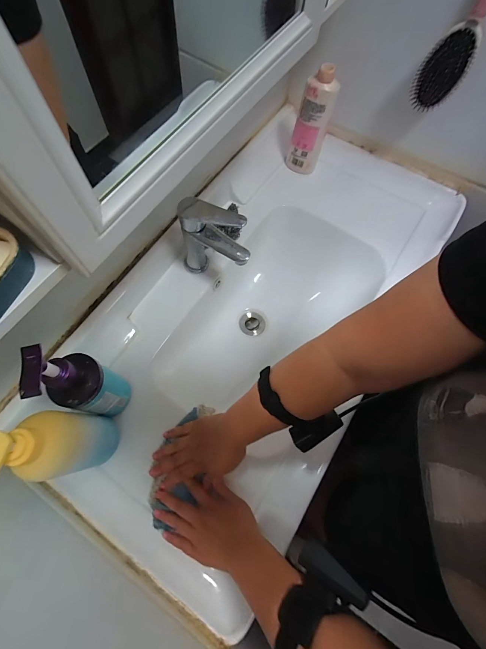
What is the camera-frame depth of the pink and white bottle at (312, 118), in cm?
60.6
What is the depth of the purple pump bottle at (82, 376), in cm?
40.3
